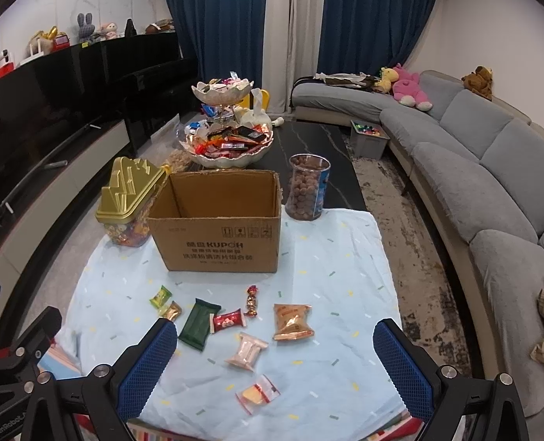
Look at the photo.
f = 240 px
[INFO] greater camera distance (the spot at [187, 317], the spot at [270, 369]): spot at [187, 317]
[INFO] greater camera distance (the spot at [464, 154], the spot at [228, 163]): spot at [464, 154]
[INFO] greater camera distance (the spot at [223, 392], the spot at [142, 302]): spot at [142, 302]
[INFO] the spot at [203, 258] / the spot at [187, 317] distance (centimetres): 11.6
[INFO] measured depth of the spot at [203, 258] (centimetres): 44.3
